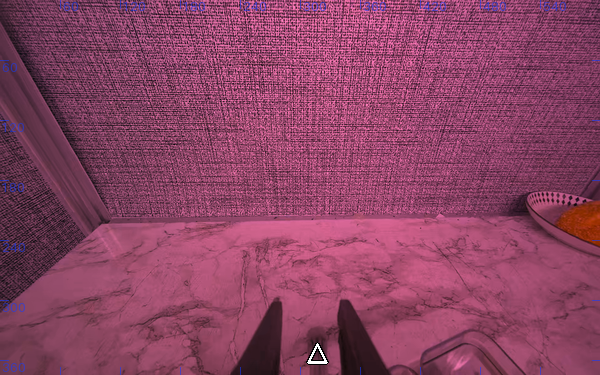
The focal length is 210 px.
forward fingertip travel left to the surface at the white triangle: 86 millimetres
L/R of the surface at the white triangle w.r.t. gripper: right
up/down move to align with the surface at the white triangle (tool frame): down by 200 millimetres
